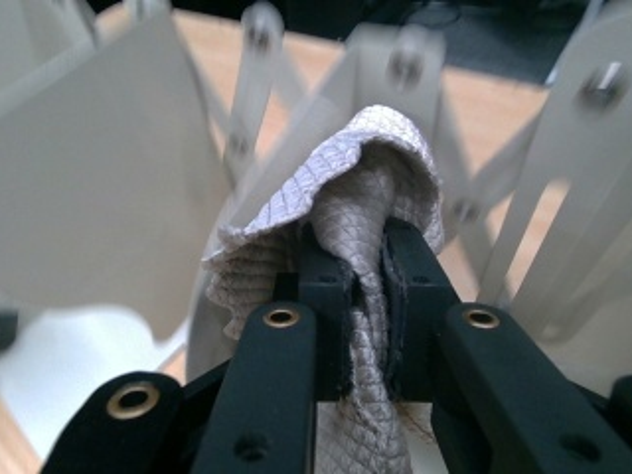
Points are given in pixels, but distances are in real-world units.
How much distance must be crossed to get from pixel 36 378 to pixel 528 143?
260 mm

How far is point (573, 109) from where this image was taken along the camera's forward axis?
122mm

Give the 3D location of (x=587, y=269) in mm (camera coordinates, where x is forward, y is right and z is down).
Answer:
(158, 101, 12)

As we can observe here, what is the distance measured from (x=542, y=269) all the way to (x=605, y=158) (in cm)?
5.2

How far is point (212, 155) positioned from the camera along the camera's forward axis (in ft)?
0.607

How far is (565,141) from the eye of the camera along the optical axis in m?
0.129

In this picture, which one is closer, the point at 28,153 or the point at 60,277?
the point at 28,153

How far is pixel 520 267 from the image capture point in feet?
0.783

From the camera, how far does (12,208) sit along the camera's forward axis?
13.4cm

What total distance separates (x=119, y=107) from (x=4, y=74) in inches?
3.40

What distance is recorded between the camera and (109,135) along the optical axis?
0.481ft

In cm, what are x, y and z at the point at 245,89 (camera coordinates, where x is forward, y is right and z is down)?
(14.6, -2.4, -5.0)

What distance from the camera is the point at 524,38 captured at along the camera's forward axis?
1.484m

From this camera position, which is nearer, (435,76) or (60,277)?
(435,76)

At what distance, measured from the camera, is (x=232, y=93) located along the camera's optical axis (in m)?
0.371

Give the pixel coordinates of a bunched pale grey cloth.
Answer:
(348,168)

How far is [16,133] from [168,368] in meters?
0.142
